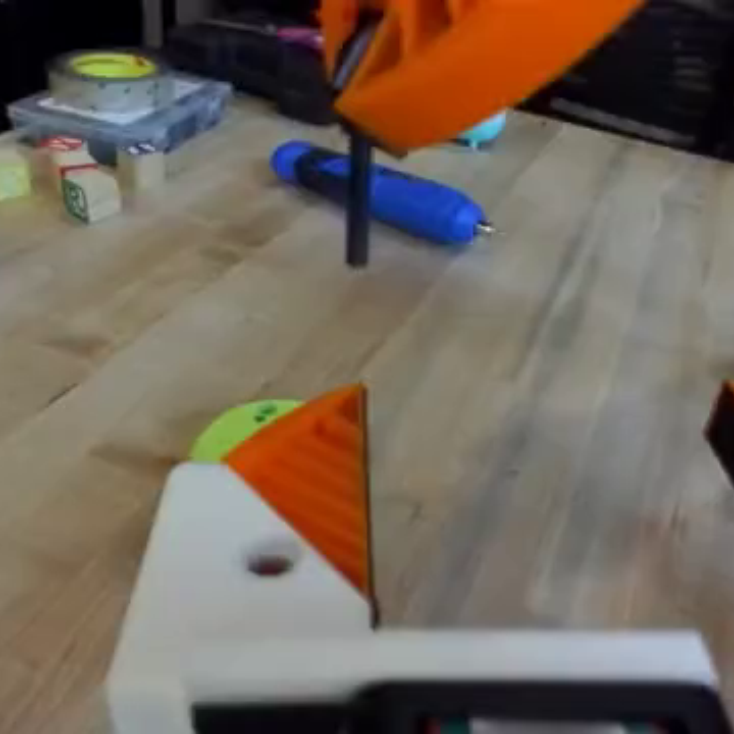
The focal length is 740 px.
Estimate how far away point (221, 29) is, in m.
0.85
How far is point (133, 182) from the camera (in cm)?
63.7
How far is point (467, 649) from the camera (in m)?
0.12
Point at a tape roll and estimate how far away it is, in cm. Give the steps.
Position in the image: (105, 80)
Endpoints: (49, 80), (160, 80)
Span in the image = 160 - 49 = 111 px
True span ≈ 9.8 cm
Distance = focal length · true span / span in the image = 740 · 9.8 / 111 = 65.3 cm
